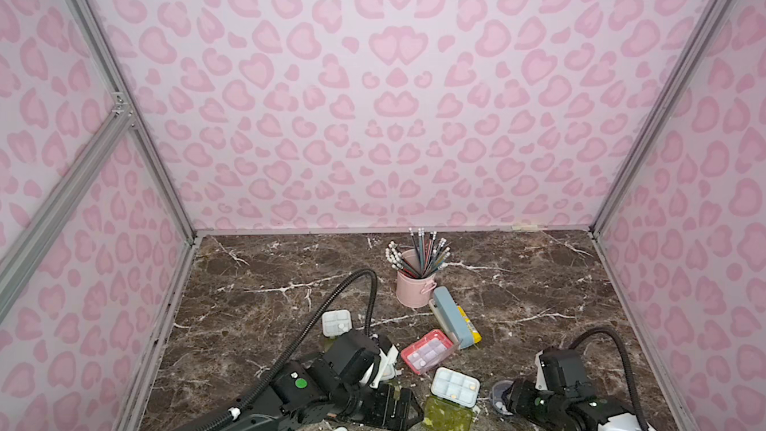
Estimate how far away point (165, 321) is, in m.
1.10
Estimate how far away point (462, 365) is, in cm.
96.5
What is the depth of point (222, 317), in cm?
105.7
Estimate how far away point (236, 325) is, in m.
1.04
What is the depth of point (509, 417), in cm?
89.2
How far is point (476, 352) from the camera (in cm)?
98.9
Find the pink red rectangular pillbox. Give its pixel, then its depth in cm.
(432, 348), 98.5 cm
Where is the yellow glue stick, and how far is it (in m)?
(477, 337), 0.992 m
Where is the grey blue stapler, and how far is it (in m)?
(443, 304), 1.002 m
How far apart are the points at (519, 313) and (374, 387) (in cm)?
52.0
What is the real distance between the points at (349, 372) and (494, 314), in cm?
56.1
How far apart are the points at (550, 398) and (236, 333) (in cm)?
69.8
